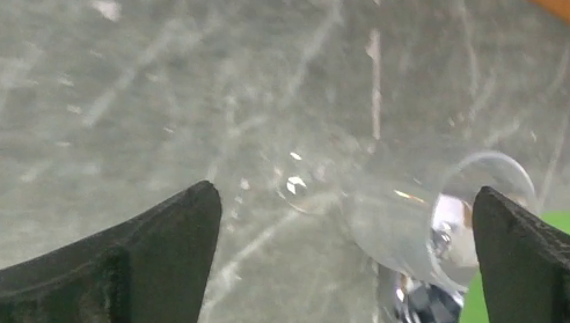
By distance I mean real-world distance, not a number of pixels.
What's the as-the-crow-flies distance from the spot at pixel (22, 111) to the spot at pixel (454, 43)?

about 29.9 cm

Are the camera and the spot at pixel (22, 111) separated by more than 18 cm?

yes

Out of the spot at pixel (336, 189) and the spot at pixel (88, 129), which is closer in?

the spot at pixel (88, 129)

Compare the depth of the spot at pixel (296, 280) and the spot at pixel (118, 246); which is closer to the camera?

the spot at pixel (118, 246)

